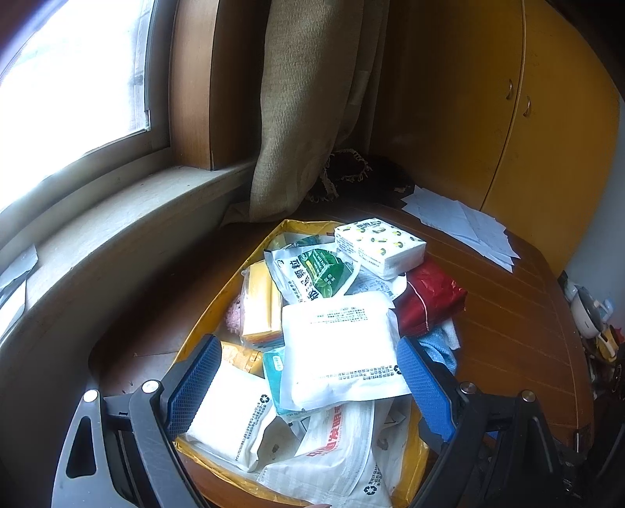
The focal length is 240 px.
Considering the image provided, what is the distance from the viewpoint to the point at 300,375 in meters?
0.120

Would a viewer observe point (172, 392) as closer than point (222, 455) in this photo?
Yes

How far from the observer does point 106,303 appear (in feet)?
0.637

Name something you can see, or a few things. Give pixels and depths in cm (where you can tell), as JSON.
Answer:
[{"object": "white sealed pouch", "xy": [343, 347], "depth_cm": 13.0}, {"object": "heaped yellow tray", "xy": [224, 284]}]

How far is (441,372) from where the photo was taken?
0.250 feet

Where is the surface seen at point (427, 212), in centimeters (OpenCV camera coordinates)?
(28.2, -13.4, 50.8)

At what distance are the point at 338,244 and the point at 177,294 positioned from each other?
0.190 metres

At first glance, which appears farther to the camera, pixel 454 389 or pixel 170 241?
pixel 170 241

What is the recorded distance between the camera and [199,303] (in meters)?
0.246

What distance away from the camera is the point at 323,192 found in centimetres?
46.1

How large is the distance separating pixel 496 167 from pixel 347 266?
0.661 metres

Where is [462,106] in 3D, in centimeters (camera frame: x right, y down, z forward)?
(42.0, -44.3, 43.8)

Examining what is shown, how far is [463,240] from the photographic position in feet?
1.424

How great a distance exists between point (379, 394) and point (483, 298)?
12.27 inches

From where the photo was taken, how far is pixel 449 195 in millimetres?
609

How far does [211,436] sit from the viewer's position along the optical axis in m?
0.128

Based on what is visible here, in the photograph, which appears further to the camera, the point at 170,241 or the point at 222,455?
the point at 170,241

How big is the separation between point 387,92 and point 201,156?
55.4 cm
